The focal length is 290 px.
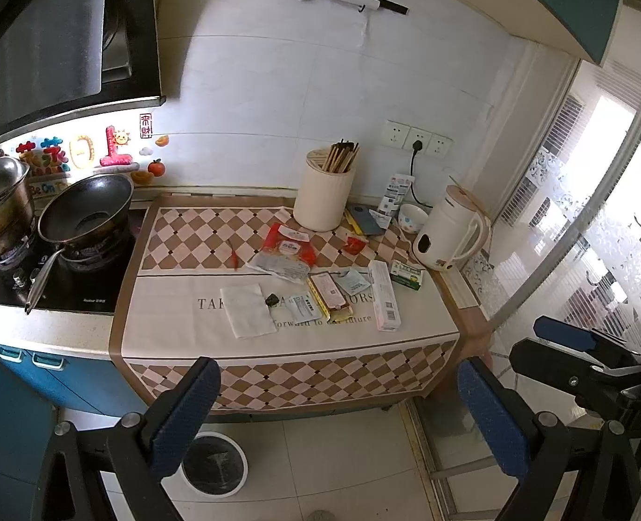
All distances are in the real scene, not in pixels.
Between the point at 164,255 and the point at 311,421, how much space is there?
977 millimetres

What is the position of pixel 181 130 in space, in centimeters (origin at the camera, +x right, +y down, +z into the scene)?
(-41.4, -38.3, 70.8)

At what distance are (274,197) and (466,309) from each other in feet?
2.326

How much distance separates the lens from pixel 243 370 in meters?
0.560

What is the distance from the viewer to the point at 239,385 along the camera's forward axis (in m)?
0.601

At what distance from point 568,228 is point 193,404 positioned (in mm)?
895

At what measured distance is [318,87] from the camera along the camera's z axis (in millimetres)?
693

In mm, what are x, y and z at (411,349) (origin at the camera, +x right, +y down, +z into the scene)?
(223, 217, 652)

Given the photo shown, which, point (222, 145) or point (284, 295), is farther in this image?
point (222, 145)

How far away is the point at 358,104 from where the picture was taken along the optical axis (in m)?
0.745

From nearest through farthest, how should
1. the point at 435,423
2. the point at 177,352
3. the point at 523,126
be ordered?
the point at 177,352, the point at 523,126, the point at 435,423

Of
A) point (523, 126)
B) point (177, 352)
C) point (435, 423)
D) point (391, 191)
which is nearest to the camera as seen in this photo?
point (177, 352)

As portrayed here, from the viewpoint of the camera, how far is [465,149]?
0.901 metres

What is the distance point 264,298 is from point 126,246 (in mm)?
432

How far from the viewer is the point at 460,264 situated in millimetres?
900

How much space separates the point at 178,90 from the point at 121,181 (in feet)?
0.973

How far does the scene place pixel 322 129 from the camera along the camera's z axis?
79.7 cm

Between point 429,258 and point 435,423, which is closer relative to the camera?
point 429,258

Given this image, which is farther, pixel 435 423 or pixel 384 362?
pixel 435 423

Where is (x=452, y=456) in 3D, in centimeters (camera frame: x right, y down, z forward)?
(59.4, 89.3, 97.5)

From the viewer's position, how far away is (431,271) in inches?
33.38

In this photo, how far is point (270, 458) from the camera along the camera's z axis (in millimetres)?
1009

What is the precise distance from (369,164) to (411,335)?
56.9 cm
